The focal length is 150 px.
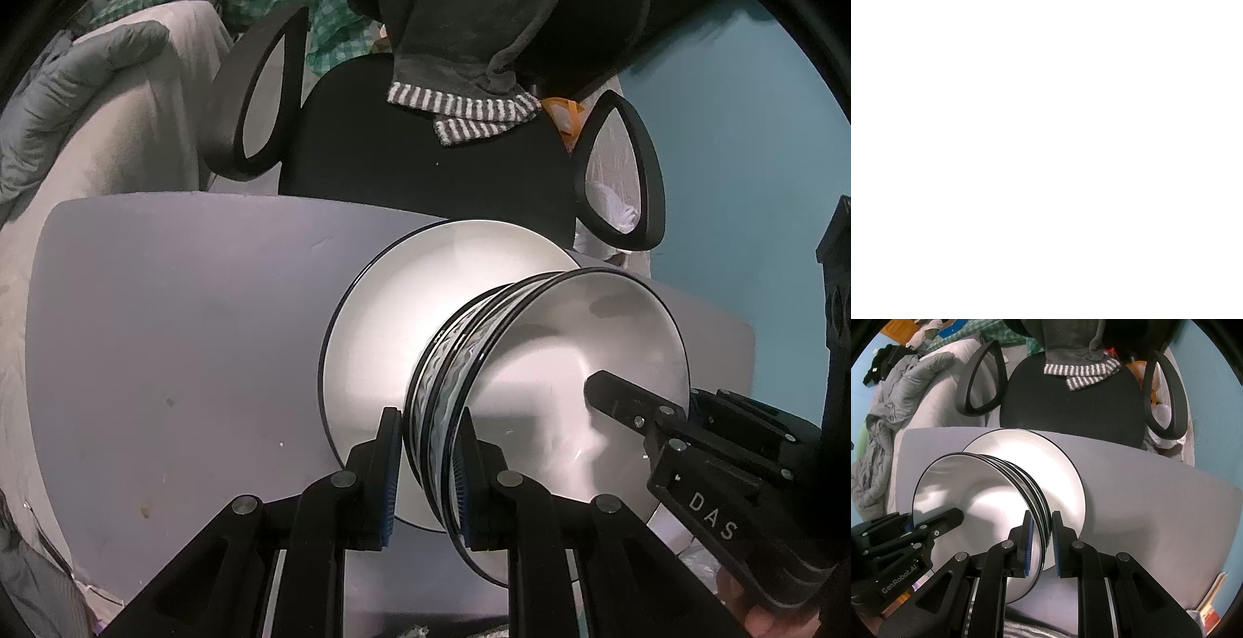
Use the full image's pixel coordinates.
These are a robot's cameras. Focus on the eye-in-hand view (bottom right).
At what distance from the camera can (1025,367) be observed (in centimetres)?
43.5

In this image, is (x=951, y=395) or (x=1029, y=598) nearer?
(x=1029, y=598)

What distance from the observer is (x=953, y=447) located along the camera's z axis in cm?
22.5

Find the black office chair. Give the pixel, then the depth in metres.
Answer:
(1071, 412), 0.414 metres

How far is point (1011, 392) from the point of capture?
443 mm

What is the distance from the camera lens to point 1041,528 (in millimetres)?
94

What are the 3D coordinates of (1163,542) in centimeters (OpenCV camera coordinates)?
(18.7, 9.8, 16.0)

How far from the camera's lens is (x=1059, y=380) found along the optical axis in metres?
0.41

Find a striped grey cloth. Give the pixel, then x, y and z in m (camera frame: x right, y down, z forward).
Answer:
(1084,370), at (0.135, -0.343, 0.377)

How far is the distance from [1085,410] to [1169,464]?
31.0cm

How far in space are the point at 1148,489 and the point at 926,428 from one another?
42.0cm

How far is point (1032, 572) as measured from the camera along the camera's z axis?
9.3cm

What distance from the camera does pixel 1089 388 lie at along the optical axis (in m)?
0.40

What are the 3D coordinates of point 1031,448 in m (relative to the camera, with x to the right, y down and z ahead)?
(-0.010, -0.032, 0.158)

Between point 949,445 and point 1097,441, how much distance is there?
0.24m

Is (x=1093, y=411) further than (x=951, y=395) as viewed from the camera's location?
No

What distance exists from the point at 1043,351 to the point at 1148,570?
0.69 m

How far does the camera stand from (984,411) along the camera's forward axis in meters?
0.40

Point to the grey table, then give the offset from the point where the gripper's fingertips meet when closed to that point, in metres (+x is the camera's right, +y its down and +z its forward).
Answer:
(1157,515), offset (0.163, 0.016, 0.035)

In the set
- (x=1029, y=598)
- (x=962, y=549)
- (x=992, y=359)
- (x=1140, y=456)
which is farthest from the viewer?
(x=992, y=359)
